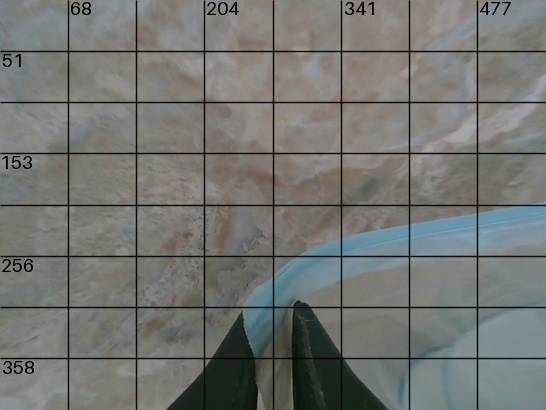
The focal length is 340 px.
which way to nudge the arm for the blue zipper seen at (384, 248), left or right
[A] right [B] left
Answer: [A]
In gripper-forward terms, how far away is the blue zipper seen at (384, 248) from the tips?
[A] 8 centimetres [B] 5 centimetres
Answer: [B]
